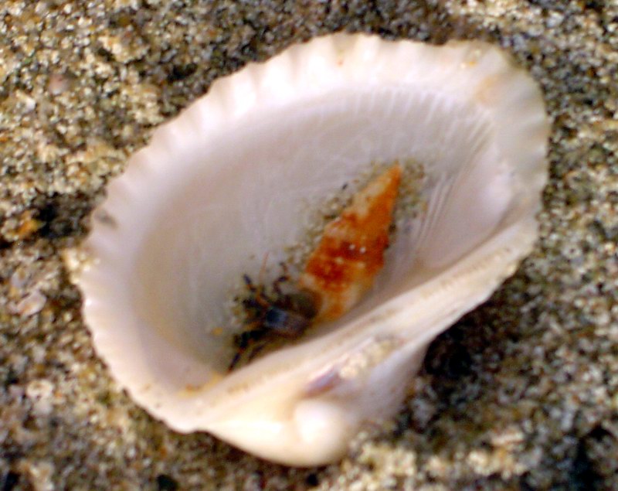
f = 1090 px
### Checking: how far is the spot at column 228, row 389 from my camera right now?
7.4 centimeters

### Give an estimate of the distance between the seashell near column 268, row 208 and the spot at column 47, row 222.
1.8 centimeters

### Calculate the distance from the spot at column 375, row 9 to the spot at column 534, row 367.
3.5 centimeters

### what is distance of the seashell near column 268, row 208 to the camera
8.6 centimeters

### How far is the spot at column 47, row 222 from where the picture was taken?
8.9 centimeters

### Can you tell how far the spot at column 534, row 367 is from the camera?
7.9 centimeters

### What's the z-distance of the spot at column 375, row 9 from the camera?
9.5 centimeters

